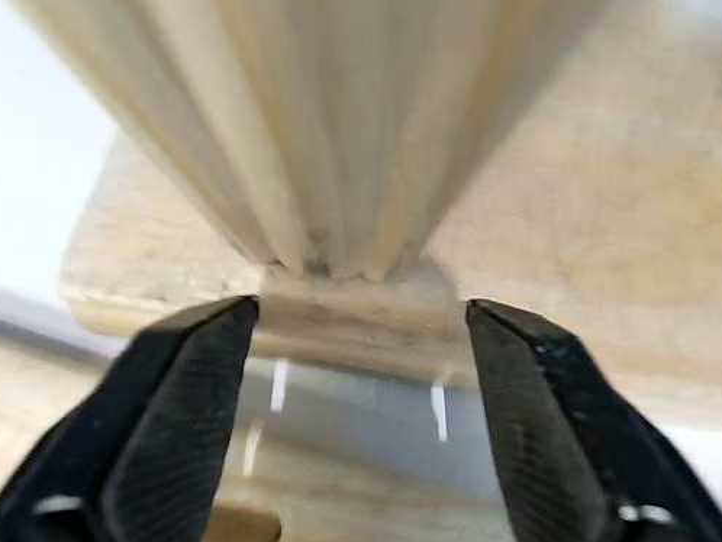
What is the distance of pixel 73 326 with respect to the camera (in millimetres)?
107

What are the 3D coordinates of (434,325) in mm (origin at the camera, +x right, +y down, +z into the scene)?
(19, 14, 113)

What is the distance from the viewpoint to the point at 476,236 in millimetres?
124

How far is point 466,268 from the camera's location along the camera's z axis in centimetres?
11.9

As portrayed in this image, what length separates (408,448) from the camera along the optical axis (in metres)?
0.10

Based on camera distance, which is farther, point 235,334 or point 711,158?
point 711,158

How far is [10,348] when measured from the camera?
108mm

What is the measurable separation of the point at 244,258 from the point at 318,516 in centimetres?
6.4

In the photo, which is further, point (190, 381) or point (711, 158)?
point (711, 158)

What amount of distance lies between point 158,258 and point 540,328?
0.297 ft

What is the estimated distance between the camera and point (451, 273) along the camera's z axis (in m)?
0.12

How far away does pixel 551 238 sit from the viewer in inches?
4.94

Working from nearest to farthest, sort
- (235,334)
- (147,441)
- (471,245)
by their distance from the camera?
(147,441)
(235,334)
(471,245)

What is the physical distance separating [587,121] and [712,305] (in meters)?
0.07

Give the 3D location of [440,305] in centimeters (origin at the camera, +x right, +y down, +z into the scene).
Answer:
(2.1, 0.9, 11.5)

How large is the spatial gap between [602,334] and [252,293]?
0.305 feet

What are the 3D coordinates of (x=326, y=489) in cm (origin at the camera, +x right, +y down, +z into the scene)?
(-0.8, 5.0, 9.8)

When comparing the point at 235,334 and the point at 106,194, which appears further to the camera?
the point at 106,194

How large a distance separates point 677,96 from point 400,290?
128mm

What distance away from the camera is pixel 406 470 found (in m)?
0.10

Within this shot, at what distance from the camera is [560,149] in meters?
0.14

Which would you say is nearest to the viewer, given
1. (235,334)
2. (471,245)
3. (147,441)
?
(147,441)
